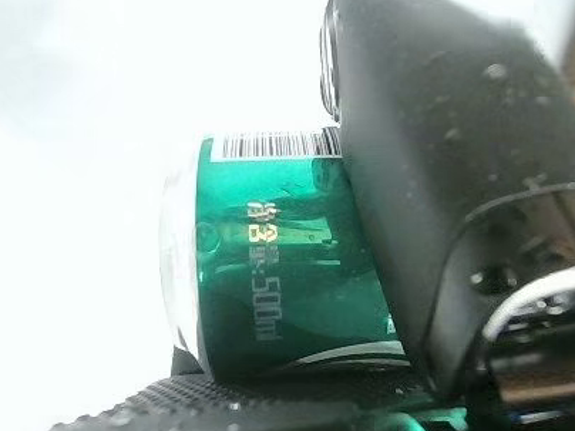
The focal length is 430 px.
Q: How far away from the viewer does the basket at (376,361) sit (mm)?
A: Not in view
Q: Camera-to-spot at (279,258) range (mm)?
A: 68
